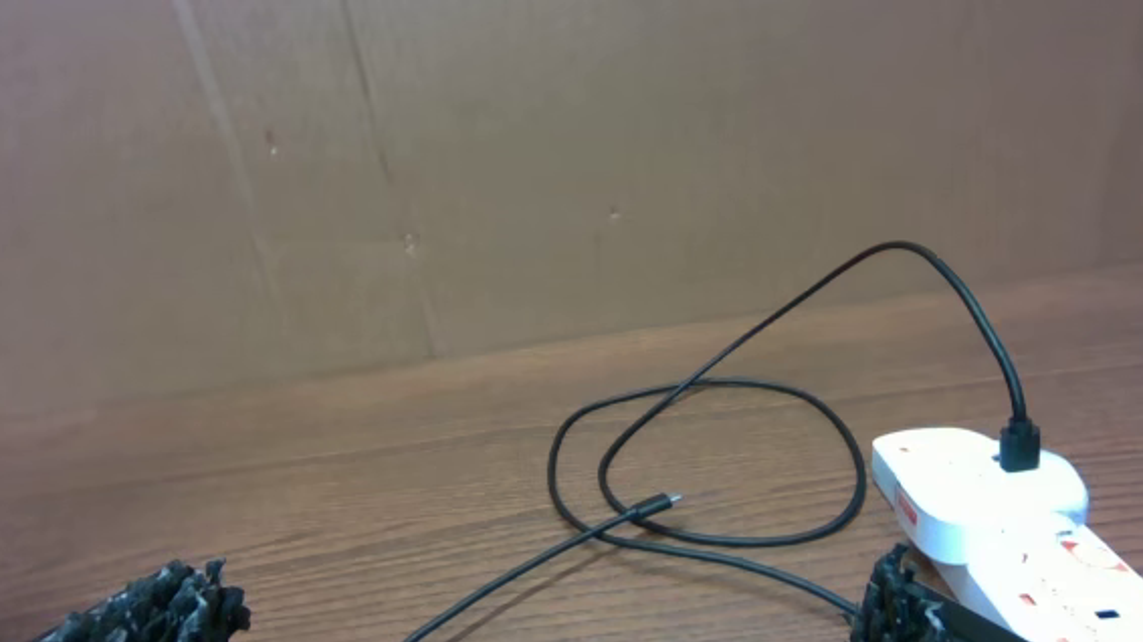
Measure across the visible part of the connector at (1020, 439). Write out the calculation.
True size ≈ 2.2 cm
Edges: (1020, 420), (1020, 471)
Size in pixels = 471 - 420 = 51 px
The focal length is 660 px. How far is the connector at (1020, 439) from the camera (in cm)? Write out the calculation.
Depth = focal length * true size / size in pixels = 660 * 2.2 / 51 = 28.5 cm
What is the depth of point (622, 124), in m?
0.55
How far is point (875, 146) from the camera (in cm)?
54.1
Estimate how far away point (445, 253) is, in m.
0.61
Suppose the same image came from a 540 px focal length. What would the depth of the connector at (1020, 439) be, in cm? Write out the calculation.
Depth = focal length * true size / size in pixels = 540 * 2.2 / 51 = 23.3 cm
